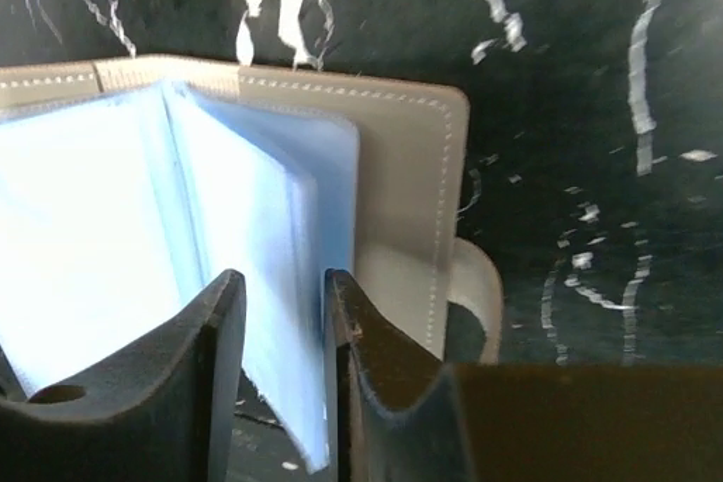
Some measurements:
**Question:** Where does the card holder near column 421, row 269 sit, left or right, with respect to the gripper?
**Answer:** Right

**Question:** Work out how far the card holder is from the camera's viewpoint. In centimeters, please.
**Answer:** Approx. 17 centimeters

